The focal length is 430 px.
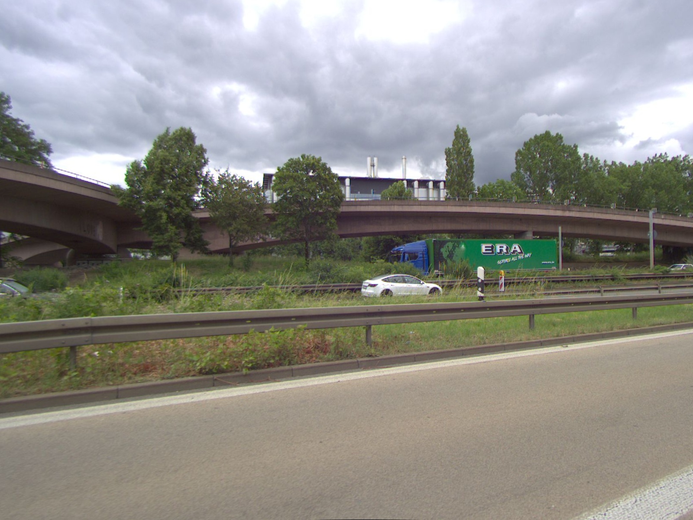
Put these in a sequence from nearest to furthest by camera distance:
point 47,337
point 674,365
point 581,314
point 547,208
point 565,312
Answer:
point 47,337, point 674,365, point 581,314, point 565,312, point 547,208

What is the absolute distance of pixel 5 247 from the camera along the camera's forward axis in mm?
52686

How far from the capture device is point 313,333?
771cm

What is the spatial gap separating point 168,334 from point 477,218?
4839cm

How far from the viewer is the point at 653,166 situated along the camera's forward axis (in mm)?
73040

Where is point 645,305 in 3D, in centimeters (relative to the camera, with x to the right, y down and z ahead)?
(894, 130, 1230)

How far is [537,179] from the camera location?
2655 inches

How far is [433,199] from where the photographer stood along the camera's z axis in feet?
157

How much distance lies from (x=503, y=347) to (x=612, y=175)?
72.5m

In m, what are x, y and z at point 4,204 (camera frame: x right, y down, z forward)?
(-26.02, -4.04, 34.04)

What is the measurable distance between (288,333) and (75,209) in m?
45.2

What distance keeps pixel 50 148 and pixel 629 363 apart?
6034 cm

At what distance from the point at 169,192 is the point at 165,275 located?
61.6 feet

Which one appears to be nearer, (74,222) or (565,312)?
(565,312)

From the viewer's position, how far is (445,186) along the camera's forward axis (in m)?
65.8

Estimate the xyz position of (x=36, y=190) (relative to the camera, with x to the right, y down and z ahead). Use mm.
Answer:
(-24302, -5273, 34940)

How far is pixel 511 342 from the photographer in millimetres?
7573

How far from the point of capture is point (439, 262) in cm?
2883

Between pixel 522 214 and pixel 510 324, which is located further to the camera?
pixel 522 214

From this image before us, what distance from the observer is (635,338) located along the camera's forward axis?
27.6 feet

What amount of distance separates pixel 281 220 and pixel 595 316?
36.5 metres

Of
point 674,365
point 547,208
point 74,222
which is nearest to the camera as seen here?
point 674,365

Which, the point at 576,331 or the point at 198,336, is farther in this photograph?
the point at 576,331
